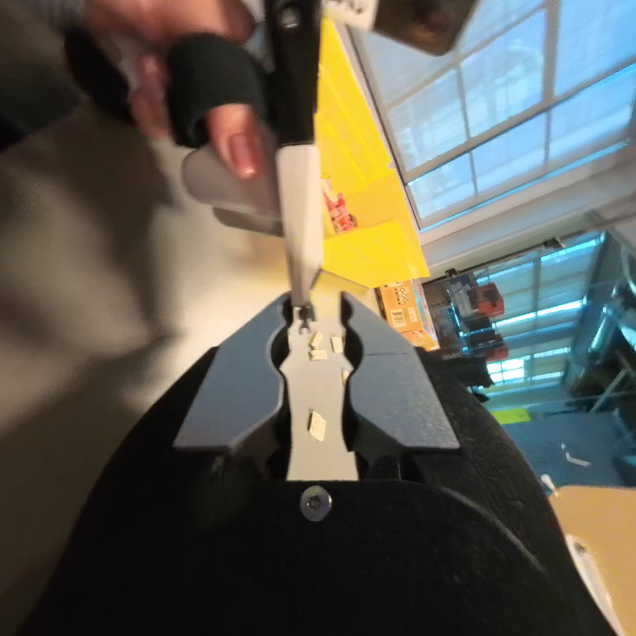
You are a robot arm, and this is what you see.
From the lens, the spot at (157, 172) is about 15.3 cm away.
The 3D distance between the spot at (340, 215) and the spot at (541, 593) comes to 40.8 cm.
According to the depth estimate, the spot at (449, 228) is 343.1 cm from the camera.
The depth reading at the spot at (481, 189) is 310.8 cm.
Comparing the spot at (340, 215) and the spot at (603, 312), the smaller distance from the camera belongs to the spot at (340, 215).
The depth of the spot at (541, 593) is 4.0 cm.
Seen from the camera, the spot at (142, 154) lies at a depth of 14.8 cm.
